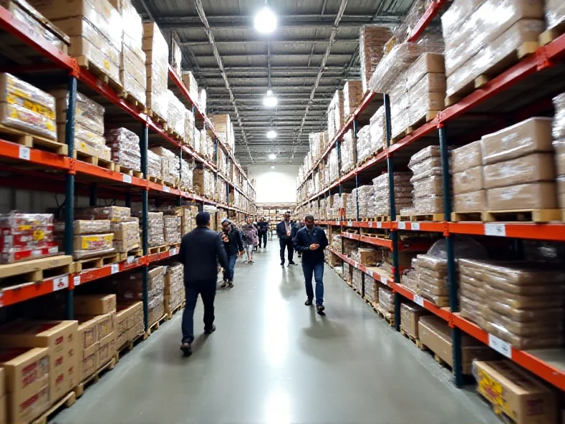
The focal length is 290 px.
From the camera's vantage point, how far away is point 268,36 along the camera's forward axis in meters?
8.99

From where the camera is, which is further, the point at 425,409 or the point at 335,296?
the point at 335,296

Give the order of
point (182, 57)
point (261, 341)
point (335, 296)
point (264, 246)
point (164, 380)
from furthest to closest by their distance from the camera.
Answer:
1. point (264, 246)
2. point (182, 57)
3. point (335, 296)
4. point (261, 341)
5. point (164, 380)

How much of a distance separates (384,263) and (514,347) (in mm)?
3438

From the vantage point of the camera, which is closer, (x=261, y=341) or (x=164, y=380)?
(x=164, y=380)

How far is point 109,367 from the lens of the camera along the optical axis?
335 centimetres

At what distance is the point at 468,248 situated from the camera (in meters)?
3.37

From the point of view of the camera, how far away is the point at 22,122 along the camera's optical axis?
2372 mm

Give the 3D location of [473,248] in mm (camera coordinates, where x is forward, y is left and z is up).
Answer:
(3382, -2245, -424)

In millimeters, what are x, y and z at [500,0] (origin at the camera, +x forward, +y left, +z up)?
(2274, -1719, 1672)

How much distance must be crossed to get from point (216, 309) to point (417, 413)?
3997mm

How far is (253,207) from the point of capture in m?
24.2

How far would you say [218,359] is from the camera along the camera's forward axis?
3556mm

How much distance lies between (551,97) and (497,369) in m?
2.72

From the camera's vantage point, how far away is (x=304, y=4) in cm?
774

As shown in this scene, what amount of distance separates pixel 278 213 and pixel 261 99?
15.1 m

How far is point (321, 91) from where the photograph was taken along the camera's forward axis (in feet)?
42.9

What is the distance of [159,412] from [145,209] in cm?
281

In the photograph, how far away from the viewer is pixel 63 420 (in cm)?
249

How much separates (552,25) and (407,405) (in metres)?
3.19

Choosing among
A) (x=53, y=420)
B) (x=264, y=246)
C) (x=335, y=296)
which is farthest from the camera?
(x=264, y=246)

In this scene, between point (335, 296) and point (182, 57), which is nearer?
point (335, 296)

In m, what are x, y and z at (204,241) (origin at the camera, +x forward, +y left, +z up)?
(4.08, 1.11, -0.42)
